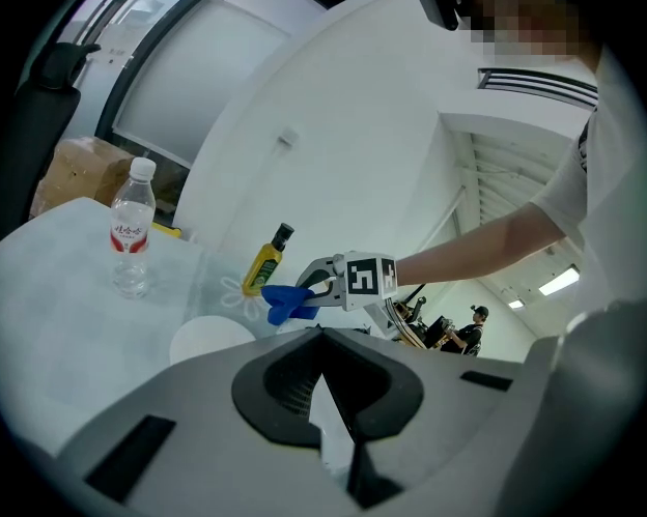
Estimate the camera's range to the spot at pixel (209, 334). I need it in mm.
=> 217 millimeters.
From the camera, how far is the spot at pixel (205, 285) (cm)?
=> 30.4 centimeters.
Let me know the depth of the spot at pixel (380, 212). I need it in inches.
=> 50.4 inches.
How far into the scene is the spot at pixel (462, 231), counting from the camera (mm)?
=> 2452 millimeters.
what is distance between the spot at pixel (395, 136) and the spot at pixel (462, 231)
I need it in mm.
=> 2713 millimeters.
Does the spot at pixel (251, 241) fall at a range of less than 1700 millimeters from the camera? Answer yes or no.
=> Yes.
